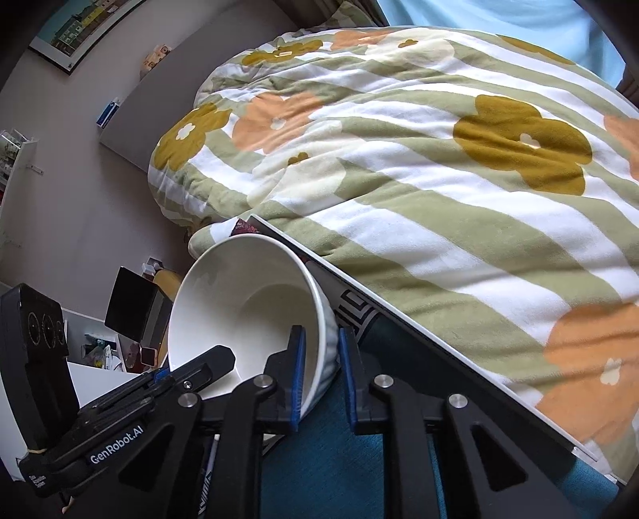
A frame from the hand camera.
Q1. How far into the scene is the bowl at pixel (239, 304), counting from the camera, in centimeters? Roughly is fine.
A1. I'd say 16 centimeters.

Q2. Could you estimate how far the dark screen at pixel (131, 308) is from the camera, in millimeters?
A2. Depth: 784 millimeters.

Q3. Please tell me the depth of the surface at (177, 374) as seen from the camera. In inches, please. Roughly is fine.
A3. 5 inches.

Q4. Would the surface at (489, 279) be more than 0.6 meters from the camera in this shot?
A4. No

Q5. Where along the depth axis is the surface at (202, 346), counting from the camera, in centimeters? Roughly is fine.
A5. Somewhere near 14 centimeters.

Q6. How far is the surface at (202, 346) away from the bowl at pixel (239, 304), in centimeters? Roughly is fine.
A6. 4 centimeters or so.

